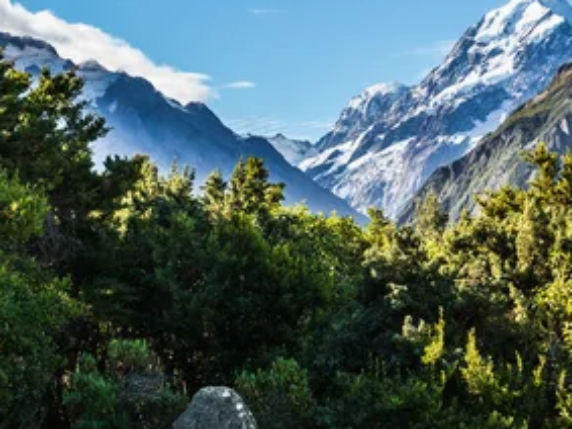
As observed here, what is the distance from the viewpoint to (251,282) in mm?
38311

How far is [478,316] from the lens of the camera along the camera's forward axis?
114ft

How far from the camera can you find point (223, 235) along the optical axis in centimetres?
3940

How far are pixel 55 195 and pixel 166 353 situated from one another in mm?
12201

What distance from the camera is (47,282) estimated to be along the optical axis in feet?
115

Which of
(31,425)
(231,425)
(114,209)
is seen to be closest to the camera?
(231,425)

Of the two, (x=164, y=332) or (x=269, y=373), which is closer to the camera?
(x=269, y=373)

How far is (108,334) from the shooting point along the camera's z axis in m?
43.3

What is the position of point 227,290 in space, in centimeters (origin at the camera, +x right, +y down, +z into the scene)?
(-280, 357, 3846)

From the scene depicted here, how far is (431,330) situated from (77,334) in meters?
19.9

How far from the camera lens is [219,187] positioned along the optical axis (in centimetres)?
7695

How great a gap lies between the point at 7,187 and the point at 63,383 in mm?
8665

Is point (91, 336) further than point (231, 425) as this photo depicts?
Yes

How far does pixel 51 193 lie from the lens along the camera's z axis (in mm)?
46813

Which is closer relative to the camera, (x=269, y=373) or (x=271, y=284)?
(x=269, y=373)

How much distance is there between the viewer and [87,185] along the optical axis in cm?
4788

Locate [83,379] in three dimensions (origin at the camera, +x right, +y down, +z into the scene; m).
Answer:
(-7.04, 5.75, 27.95)

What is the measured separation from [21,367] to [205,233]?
16728mm

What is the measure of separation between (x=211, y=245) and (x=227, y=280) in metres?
1.94

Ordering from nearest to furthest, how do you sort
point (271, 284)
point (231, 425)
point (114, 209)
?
point (231, 425)
point (271, 284)
point (114, 209)

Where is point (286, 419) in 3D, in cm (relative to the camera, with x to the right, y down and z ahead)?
(-5, 737, 2967)

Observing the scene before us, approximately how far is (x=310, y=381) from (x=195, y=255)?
32.8 feet

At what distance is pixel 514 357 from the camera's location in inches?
1339
